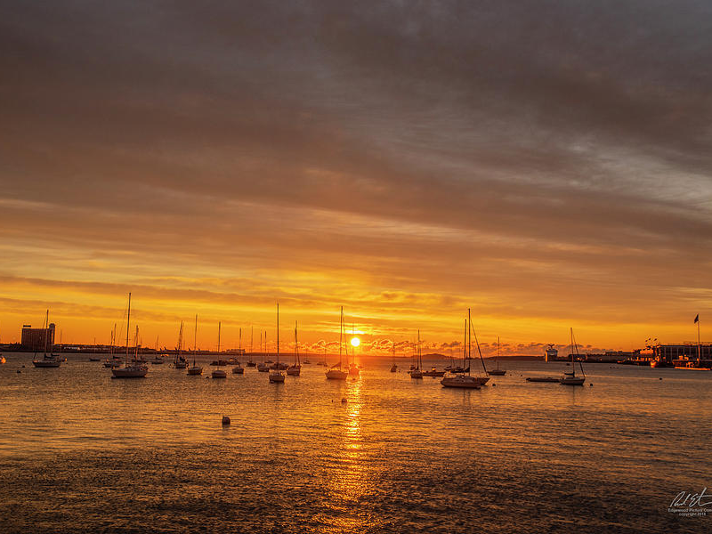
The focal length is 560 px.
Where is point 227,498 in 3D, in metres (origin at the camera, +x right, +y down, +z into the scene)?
(-7.32, 13.19, 31.55)

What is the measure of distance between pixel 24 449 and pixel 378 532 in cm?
3201

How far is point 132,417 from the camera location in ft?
212

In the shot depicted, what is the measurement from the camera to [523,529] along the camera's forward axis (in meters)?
27.8

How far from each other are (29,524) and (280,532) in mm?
12122

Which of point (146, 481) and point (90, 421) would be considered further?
point (90, 421)

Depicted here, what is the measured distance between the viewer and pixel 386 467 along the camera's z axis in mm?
40409

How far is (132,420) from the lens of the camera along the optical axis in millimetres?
62092

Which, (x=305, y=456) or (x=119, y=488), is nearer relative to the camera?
(x=119, y=488)

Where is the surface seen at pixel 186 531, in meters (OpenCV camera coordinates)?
(-8.04, 12.56, 26.27)

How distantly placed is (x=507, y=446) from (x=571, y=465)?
8.85 meters

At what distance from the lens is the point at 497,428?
62.7 meters

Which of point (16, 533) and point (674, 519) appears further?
point (674, 519)

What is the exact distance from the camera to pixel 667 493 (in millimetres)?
35062

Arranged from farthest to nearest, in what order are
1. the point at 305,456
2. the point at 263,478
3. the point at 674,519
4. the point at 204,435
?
the point at 204,435
the point at 305,456
the point at 263,478
the point at 674,519

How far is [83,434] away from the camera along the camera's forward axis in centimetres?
5131

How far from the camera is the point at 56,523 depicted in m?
26.7

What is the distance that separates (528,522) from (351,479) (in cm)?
1225

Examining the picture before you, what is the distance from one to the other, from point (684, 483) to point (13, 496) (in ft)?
137

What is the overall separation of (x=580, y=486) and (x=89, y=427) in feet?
150

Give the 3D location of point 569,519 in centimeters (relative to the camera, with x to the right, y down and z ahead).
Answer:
(1118, 1326, 2943)

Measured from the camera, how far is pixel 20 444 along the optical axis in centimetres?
4533

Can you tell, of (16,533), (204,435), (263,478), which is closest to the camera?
(16,533)
